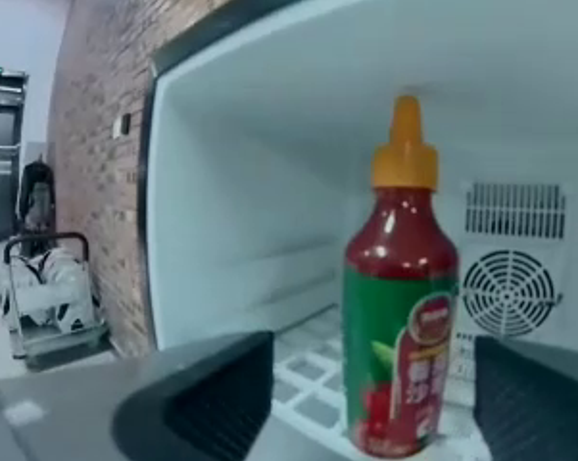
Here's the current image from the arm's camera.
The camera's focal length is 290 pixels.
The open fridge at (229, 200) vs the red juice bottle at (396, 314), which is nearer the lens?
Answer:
The red juice bottle
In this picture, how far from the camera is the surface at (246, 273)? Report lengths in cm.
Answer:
Approx. 22.8 cm
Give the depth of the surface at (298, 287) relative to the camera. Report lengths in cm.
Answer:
Approx. 27.0 cm
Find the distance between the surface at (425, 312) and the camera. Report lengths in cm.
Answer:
Approx. 10.7 cm
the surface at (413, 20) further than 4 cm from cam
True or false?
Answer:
True
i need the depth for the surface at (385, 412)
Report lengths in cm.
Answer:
Approx. 11.9 cm
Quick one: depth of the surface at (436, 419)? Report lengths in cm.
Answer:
Approx. 12.3 cm
